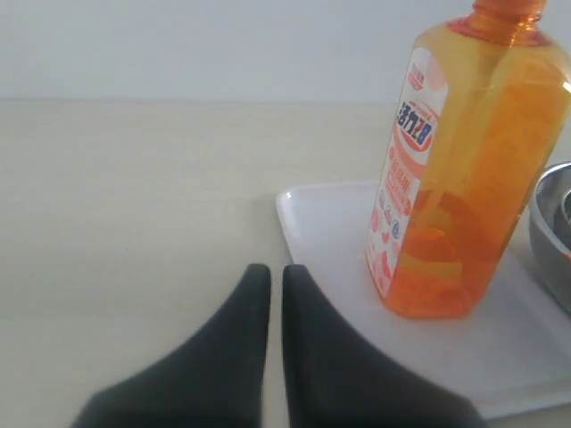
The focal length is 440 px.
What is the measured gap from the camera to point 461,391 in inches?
10.77

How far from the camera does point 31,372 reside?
274 mm

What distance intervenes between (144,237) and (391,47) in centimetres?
44.9

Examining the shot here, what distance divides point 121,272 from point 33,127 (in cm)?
31.5

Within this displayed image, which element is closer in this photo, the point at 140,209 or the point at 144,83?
the point at 140,209

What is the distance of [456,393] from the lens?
0.273 metres

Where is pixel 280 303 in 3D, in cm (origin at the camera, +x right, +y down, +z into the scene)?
(-0.1, 2.8, 11.3)

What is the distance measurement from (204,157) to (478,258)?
0.327m

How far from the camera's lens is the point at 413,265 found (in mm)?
298

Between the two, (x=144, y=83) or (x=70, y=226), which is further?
(x=144, y=83)

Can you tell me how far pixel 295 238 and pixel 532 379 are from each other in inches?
7.92

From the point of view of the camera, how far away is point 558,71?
0.227 metres

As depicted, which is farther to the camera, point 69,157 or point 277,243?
point 69,157

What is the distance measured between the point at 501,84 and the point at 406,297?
157mm

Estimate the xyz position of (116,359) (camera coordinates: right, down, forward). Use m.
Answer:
(-0.107, 0.106, 0.284)

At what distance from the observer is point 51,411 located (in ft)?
0.832

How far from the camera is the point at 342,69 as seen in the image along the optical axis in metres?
0.646

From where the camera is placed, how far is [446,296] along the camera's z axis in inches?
12.26

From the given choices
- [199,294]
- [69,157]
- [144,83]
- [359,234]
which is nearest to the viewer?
[199,294]

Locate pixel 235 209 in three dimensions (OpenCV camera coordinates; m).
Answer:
(-0.047, 0.014, 0.431)

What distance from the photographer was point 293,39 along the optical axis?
610mm

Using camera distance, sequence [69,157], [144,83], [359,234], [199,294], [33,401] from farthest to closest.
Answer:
[144,83], [69,157], [359,234], [199,294], [33,401]
